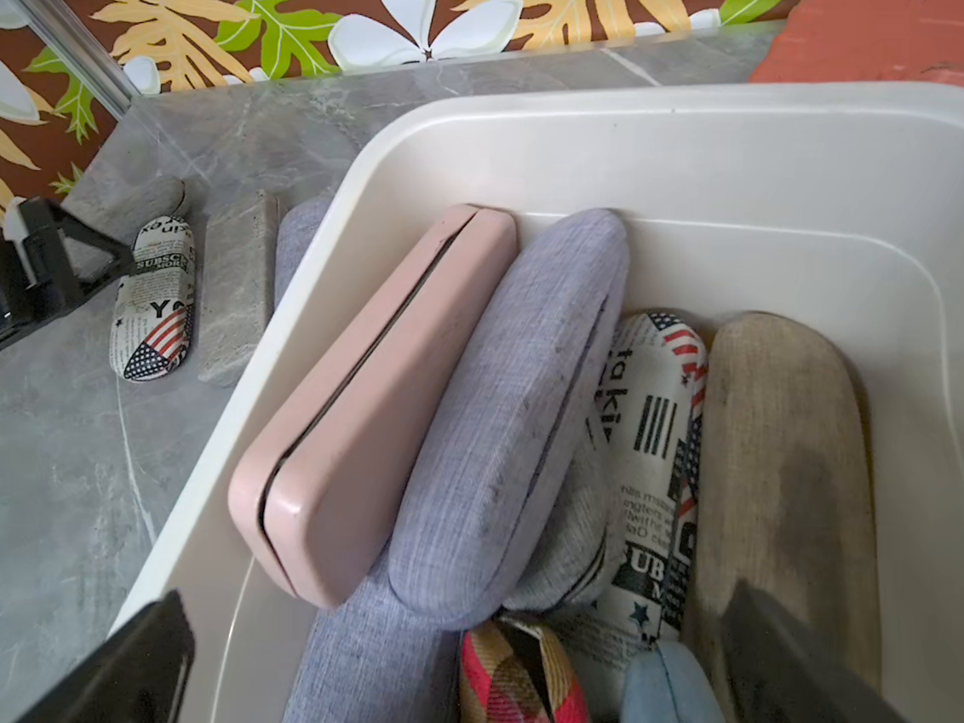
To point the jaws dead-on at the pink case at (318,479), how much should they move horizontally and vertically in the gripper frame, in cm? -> The sideways and vertical offset from the gripper's axis to the pink case at (318,479) is 3.6 cm to the left and 3.1 cm down.
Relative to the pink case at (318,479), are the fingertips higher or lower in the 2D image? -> The fingertips are lower in the 2D image.
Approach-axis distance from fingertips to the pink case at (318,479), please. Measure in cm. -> To be level with the pink case at (318,479), the gripper must still advance 6.7 cm.
